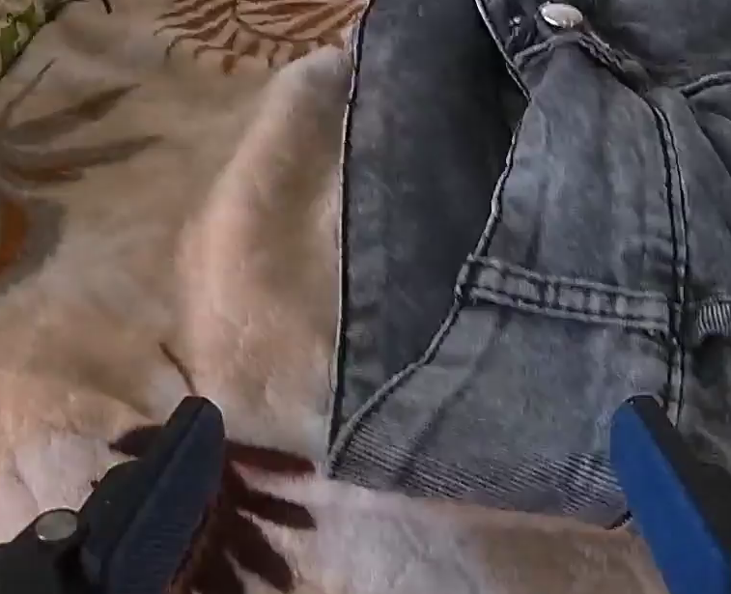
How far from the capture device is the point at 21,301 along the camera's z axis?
0.172 m

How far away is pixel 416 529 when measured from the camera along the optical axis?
13.3cm

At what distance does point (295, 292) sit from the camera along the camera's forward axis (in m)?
0.174

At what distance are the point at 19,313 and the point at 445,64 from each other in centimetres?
16.6

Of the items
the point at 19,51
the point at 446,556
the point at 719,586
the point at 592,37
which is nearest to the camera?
the point at 719,586

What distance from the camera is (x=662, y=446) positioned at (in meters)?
0.088

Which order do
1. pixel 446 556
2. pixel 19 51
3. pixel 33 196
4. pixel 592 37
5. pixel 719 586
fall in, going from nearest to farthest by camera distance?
pixel 719 586, pixel 446 556, pixel 592 37, pixel 33 196, pixel 19 51

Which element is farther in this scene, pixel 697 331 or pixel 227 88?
pixel 227 88

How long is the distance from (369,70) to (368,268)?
3.02 inches

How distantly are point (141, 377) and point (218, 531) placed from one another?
50mm

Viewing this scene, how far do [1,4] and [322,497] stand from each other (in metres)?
0.299

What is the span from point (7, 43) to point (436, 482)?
302 mm

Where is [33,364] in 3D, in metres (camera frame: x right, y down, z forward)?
(-0.098, 0.022, 0.155)

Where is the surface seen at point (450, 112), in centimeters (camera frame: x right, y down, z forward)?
(2.7, -6.0, 18.7)

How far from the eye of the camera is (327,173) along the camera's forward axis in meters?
0.199

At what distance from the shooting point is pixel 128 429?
148 mm

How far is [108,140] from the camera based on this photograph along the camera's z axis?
221mm

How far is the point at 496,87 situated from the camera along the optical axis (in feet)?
0.649

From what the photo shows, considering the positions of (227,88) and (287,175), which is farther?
(227,88)

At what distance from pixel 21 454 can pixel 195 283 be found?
2.93 inches

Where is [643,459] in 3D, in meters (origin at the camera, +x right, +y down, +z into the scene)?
(0.047, 0.029, 0.092)

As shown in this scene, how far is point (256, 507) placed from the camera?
0.139 meters

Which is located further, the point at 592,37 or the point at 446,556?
the point at 592,37
